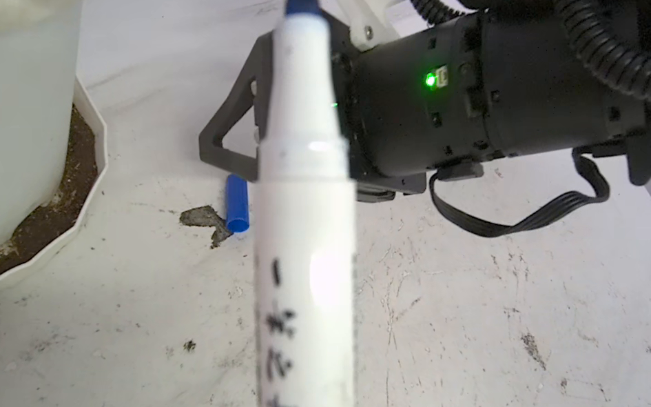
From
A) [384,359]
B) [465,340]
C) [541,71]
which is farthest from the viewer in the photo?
[465,340]

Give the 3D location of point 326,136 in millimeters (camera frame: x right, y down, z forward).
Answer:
(0, -8, 61)

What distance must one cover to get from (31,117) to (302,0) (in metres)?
0.148

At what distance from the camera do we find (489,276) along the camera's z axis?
37.1 cm

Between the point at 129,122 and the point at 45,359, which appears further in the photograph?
the point at 129,122

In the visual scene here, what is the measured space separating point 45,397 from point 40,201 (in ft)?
0.282

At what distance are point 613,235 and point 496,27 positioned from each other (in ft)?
1.365

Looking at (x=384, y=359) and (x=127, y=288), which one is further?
(x=384, y=359)

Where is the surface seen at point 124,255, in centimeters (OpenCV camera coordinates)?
(-10.7, 2.6, 24.3)

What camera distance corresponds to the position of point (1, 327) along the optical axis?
20.0cm

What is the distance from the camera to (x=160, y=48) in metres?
0.340

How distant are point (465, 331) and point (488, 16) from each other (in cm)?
21.3

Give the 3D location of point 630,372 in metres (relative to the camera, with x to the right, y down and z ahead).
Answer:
(0.257, 0.134, 0.386)

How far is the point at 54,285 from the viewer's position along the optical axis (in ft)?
0.722

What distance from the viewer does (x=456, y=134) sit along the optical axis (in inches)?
7.19

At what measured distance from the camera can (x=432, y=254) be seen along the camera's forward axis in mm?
353

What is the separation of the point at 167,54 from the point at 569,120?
27.4cm

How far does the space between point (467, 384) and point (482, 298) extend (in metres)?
0.073

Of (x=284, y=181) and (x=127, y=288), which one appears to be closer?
(x=284, y=181)

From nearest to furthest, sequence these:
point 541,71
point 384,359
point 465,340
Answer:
point 541,71
point 384,359
point 465,340

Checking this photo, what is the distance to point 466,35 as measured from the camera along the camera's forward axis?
0.596 ft

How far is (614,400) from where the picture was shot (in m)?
0.359

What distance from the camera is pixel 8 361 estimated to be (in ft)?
0.638
